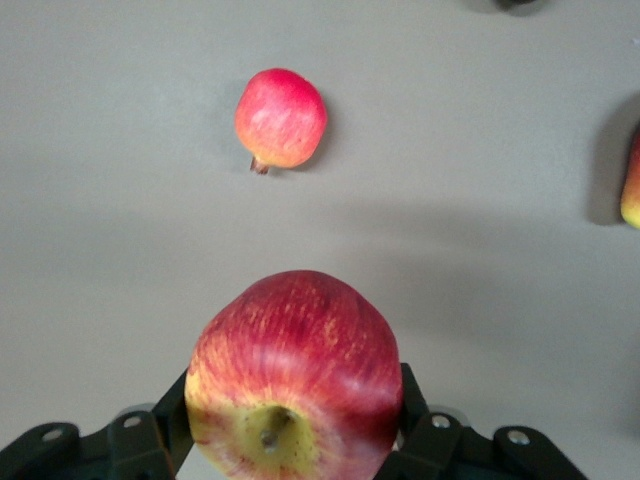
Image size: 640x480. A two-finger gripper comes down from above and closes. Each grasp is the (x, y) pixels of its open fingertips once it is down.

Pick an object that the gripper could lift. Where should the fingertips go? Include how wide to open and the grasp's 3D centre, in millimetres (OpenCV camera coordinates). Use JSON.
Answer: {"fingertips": [[233, 131], [334, 108]], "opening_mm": 90, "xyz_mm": [-34, -106, 330]}

